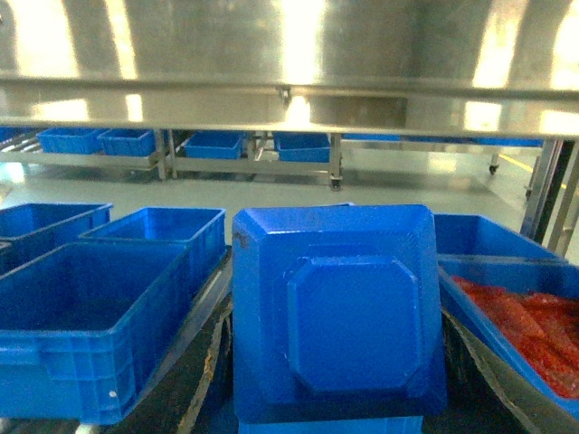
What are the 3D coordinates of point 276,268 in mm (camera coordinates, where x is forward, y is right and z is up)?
(67, -4, -8)

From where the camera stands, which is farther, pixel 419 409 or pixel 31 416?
pixel 31 416

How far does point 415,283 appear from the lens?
69 mm

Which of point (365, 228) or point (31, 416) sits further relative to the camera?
point (31, 416)

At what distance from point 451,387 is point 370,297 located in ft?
0.080

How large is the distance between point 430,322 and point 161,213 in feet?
4.503

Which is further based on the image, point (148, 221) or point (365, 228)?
point (148, 221)

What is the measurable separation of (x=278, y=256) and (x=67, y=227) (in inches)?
49.77

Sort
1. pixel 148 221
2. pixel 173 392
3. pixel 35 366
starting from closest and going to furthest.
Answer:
pixel 173 392 → pixel 35 366 → pixel 148 221

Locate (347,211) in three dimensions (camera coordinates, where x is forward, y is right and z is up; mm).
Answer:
(76, 10, 3)

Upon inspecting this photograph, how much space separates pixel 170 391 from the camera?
0.061 metres

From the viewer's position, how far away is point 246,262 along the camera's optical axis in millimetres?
70

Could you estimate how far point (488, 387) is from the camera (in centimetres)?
6.2

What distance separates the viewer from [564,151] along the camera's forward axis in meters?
1.035

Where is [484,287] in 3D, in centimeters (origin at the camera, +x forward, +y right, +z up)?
(83.9, 43.0, -14.4)

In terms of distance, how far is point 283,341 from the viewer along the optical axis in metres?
0.067

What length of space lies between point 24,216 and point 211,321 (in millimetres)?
1582

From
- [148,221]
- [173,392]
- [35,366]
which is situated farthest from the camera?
[148,221]

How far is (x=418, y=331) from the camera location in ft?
0.226

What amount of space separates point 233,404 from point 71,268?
102.6 cm

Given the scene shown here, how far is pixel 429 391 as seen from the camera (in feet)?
0.229

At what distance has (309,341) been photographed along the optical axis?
0.067 metres

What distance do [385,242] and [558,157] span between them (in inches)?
48.64
